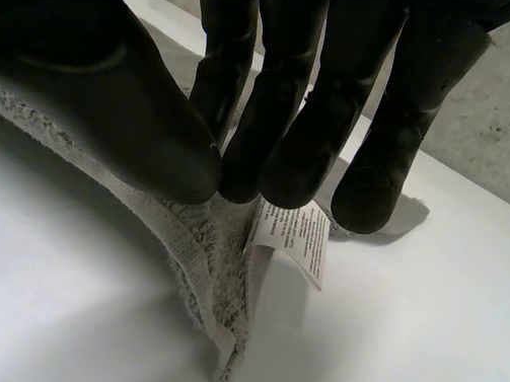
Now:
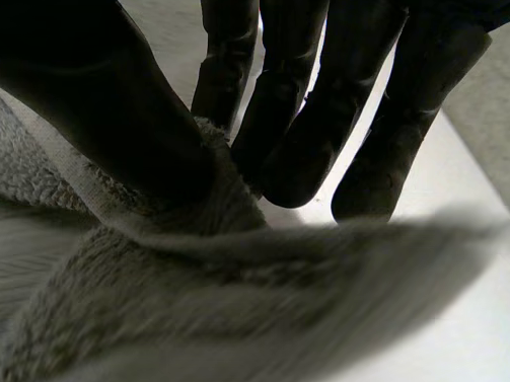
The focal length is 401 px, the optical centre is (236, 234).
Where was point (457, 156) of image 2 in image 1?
[448, 176]
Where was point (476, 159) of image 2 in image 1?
[462, 174]
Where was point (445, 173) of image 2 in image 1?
[450, 192]
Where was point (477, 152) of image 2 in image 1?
[460, 168]
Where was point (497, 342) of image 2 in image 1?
out of view
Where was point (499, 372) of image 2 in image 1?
out of view
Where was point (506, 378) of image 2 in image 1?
out of view
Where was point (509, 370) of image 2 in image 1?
out of view
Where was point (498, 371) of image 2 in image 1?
out of view
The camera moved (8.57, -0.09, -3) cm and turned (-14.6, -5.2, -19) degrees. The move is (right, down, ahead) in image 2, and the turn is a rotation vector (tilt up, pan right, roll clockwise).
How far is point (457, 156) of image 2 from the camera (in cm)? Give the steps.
Same point in image 1: (448, 176)
Lens distortion: small
Corrected for the turn = (448, 176) rotated by (14.6, 5.2, 19) degrees = (535, 150)
Shift in x = 535 - 457 = 78 px
Pixels from centre = 535 - 236 = 299 px
Depth = (focal length * move right - pixels from centre * move ahead) / shift = (401 * 8.57 - 299 * (-3)) / 78 = (3436.57 - (-897)) / 78 = 4333.57 / 78 = 55.6 cm
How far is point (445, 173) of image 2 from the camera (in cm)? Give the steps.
Same point in image 1: (450, 192)
Lens distortion: small
Corrected for the turn = (450, 192) rotated by (14.6, 5.2, 19) degrees = (528, 168)
Shift in x = 528 - 445 = 83 px
Pixels from centre = 528 - 236 = 292 px
Depth = (focal length * move right - pixels from centre * move ahead) / shift = (401 * 8.57 - 292 * (-3)) / 83 = (3436.57 - (-876)) / 83 = 4312.57 / 83 = 52.0 cm
